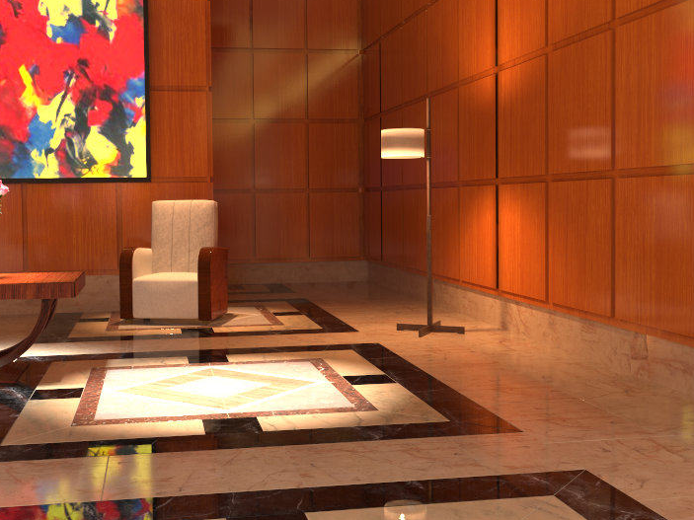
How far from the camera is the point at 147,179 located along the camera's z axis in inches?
294

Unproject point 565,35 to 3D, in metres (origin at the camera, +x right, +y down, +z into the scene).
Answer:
(1.30, -1.34, 5.26)

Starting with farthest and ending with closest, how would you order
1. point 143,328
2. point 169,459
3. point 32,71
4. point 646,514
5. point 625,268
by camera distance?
point 32,71 > point 143,328 > point 625,268 > point 169,459 > point 646,514

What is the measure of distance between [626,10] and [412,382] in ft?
7.31

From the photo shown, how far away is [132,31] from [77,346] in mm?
3042

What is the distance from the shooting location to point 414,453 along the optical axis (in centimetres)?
329

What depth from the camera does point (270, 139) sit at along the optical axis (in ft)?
32.6

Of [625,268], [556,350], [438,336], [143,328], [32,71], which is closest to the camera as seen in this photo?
[625,268]

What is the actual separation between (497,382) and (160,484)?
2.17m

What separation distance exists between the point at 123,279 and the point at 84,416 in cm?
299

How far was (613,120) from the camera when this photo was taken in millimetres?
4793

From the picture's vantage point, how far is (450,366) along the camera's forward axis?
5.00 metres

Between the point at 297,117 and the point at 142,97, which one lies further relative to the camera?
the point at 297,117

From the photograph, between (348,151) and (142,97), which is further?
(348,151)

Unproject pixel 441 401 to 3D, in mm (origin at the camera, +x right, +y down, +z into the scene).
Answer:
(441, 659, 4148)

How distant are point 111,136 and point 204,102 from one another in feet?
2.86

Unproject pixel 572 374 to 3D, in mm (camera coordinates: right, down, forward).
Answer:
(1198, 610, 4775)

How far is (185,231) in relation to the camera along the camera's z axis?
7073mm

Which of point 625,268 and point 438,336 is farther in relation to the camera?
point 438,336

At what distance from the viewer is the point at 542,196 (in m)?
5.63

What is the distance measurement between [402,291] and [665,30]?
4997 mm

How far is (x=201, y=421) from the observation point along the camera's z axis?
375 cm

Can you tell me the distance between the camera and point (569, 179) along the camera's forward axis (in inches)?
209
